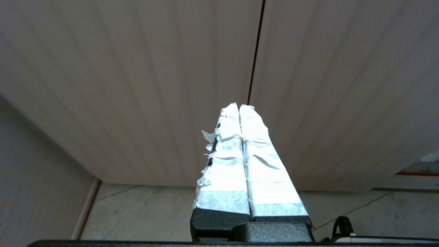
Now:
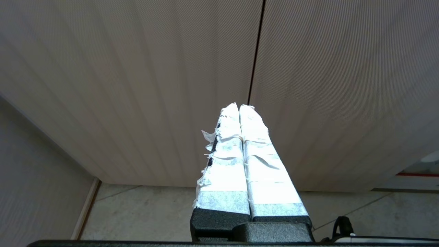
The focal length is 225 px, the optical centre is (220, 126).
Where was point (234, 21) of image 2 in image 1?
[234, 20]
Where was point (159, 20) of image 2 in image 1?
[160, 20]
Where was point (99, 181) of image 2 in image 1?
[99, 181]
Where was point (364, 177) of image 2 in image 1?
[364, 177]
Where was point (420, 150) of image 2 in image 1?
[420, 149]
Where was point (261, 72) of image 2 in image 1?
[261, 71]
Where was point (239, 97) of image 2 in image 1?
[239, 97]
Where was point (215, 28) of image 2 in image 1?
[215, 27]
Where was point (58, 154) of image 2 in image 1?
[58, 154]
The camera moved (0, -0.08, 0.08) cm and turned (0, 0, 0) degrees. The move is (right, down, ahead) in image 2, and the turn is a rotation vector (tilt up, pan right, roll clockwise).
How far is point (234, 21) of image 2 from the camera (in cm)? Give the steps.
In image 1: (234, 20)
Lens distortion: small
Without the rotation = (234, 20) rotated by (0, 0, 0) degrees = (234, 20)
Disparity in y = 20 - 21 = -1 px, too small to triangulate
Estimated depth ≈ 25.8 cm
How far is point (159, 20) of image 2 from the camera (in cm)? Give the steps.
In image 1: (160, 20)
Lens distortion: small
Without the rotation = (160, 20) rotated by (0, 0, 0) degrees = (160, 20)
Disparity in x = 160 - 159 = 1 px, too small to triangulate
Estimated depth ≈ 26.2 cm
